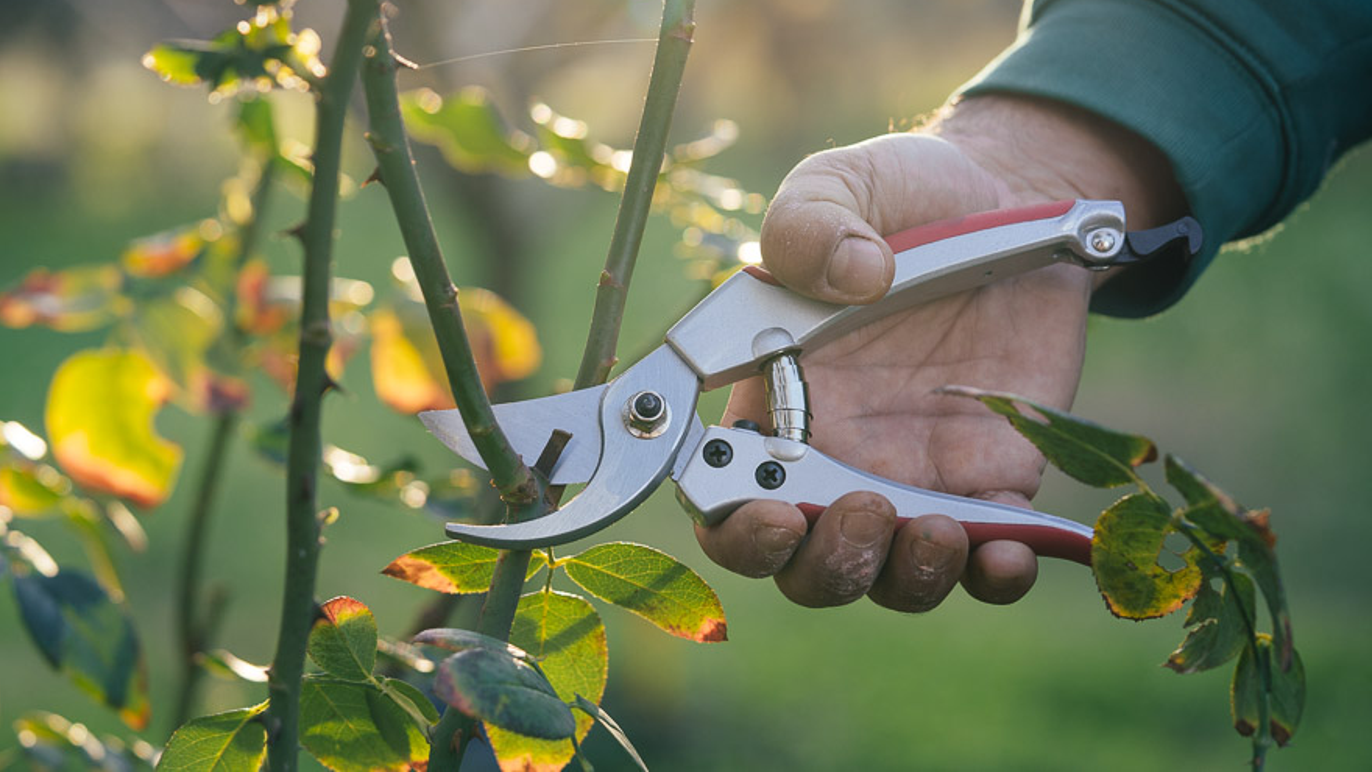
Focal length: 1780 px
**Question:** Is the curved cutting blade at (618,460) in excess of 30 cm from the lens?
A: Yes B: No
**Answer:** A

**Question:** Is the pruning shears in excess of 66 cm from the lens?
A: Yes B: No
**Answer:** B

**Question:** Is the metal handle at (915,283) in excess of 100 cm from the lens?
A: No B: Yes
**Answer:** A

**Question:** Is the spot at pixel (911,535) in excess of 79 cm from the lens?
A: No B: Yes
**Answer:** A

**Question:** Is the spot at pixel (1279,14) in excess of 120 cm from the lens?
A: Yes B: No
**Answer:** B

